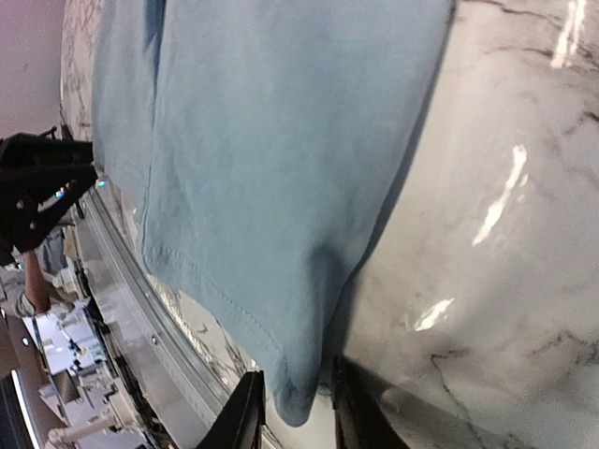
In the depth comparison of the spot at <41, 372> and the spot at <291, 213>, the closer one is the spot at <291, 213>.
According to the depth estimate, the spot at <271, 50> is 7.4 cm from the camera.
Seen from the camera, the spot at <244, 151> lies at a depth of 9.4 cm.
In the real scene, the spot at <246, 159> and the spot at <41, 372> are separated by 417.3 cm, point to point.
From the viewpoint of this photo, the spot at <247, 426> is 6.9 cm away.
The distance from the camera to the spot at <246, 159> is 9.4 cm.
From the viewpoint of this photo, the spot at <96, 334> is 295.9 cm away.
